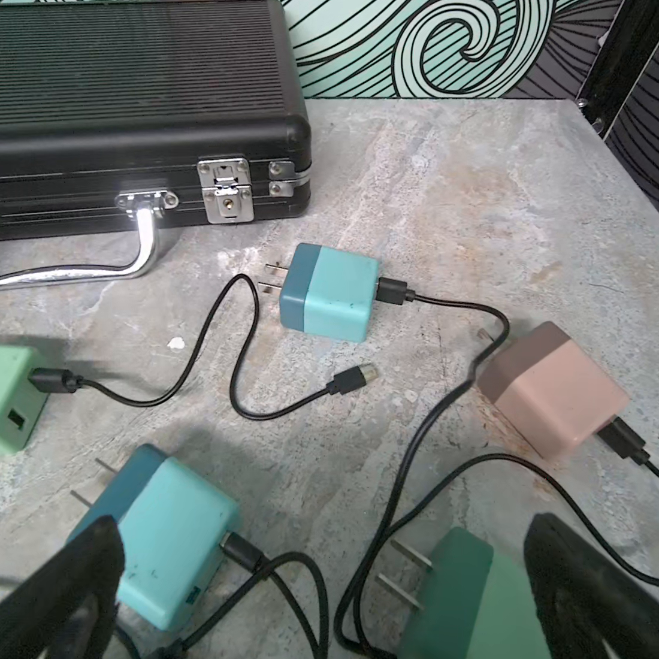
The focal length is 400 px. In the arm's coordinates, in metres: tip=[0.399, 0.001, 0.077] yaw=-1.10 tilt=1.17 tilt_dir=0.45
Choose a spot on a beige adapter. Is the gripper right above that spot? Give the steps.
Beige adapter: pixel (542, 381)
Going straight down, the gripper lands at: (309, 591)
Gap right in the image ≈ 0.100 m
Gap up in the image ≈ 0.069 m
Image right, in the arm's axes = (cos(yaw), sin(yaw)) = (cos(-1.10), sin(-1.10)) = (0.454, -0.891)
Image up, in the arm's axes = (-sin(yaw), cos(yaw)) = (0.891, 0.454)
Move = gap right × image right + gap up × image up = 0.100 × (0.454, -0.891) + 0.069 × (0.891, 0.454) = (0.107, -0.058) m
Goal = tip + move = (0.399, 0.001) + (0.107, -0.058) = (0.506, -0.057) m
Distance to move = √(0.107² + (-0.058)²) = 0.122 m
Lined up (within 0.02 m)? 0.122 ≥ 0.02, so no
